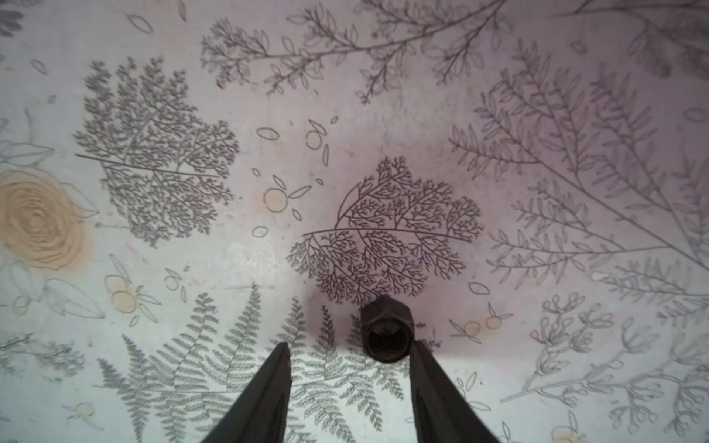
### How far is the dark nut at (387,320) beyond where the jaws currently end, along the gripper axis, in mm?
6 mm

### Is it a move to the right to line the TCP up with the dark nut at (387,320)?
Yes

